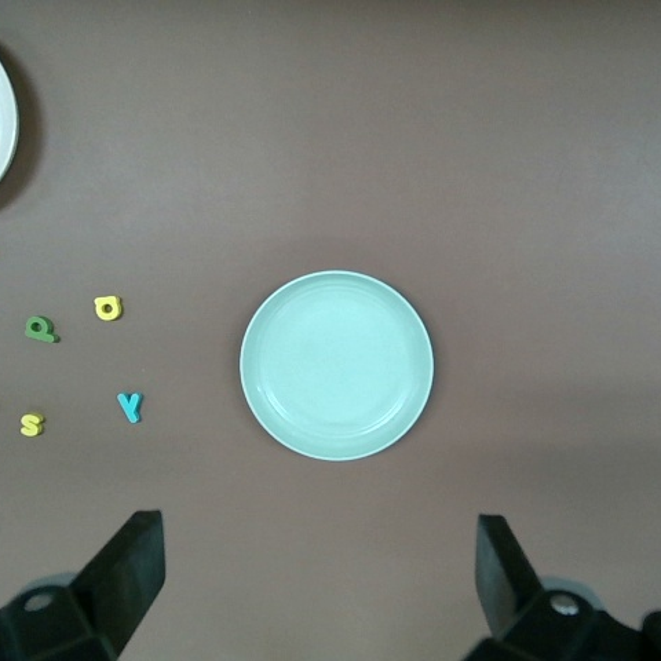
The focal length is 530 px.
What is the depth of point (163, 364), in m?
0.578
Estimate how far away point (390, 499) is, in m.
0.594
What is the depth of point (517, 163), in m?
0.544
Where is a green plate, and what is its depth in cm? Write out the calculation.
Location: (336, 354)
Endpoints: (240, 366), (433, 366)
Size in pixels = 433 - 240 = 193 px
Actual size ≈ 19.9 cm
Depth = focal length · actual size / size in pixels = 530 · 19.9 / 193 = 54.6 cm
